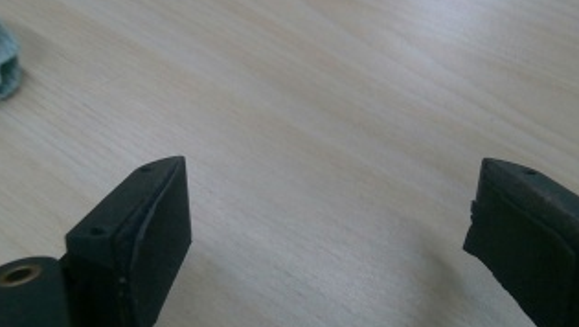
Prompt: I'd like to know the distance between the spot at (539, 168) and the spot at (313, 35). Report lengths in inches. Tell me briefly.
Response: ~3.6 inches

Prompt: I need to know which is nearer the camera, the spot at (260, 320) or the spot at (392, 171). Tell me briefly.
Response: The spot at (260, 320) sits closer.

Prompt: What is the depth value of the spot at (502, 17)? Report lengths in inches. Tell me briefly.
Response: About 6.5 inches from the camera.

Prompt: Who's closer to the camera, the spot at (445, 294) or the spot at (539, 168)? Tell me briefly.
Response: The spot at (445, 294), I think.

